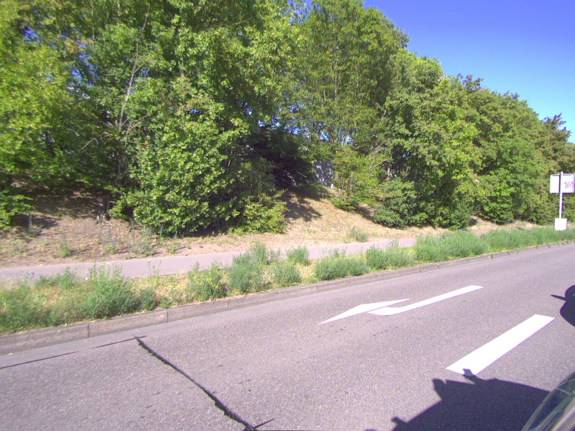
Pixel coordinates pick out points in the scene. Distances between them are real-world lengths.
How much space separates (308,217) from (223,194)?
4308 millimetres

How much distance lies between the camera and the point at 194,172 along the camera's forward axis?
1015cm

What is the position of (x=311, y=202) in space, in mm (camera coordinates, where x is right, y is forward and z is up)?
(1165, 17863, 619)

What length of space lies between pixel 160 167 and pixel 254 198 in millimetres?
4037

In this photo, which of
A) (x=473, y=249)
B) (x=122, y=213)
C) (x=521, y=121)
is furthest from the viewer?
(x=521, y=121)

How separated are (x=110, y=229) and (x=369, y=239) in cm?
1027

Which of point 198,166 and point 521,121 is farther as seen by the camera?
point 521,121

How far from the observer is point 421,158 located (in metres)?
17.2

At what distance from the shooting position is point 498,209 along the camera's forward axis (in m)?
28.4

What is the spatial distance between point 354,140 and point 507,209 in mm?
14474

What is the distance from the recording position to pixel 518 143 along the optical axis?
25763mm

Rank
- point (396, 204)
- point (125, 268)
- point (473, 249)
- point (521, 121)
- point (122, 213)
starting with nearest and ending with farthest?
point (125, 268) → point (122, 213) → point (473, 249) → point (396, 204) → point (521, 121)

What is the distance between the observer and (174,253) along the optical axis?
373 inches

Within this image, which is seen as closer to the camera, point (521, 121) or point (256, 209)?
point (256, 209)

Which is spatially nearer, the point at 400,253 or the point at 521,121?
the point at 400,253

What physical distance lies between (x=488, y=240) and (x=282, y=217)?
343 inches

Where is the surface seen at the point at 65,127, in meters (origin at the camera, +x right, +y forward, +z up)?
(-6.02, 9.52, 2.29)

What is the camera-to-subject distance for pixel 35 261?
7.49 meters

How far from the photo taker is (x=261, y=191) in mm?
13163

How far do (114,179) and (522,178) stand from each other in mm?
27895

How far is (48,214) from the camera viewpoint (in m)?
9.62

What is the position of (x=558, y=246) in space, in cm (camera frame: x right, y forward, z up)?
(1312, 1759, -145)

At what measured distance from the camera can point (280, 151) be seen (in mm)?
17017
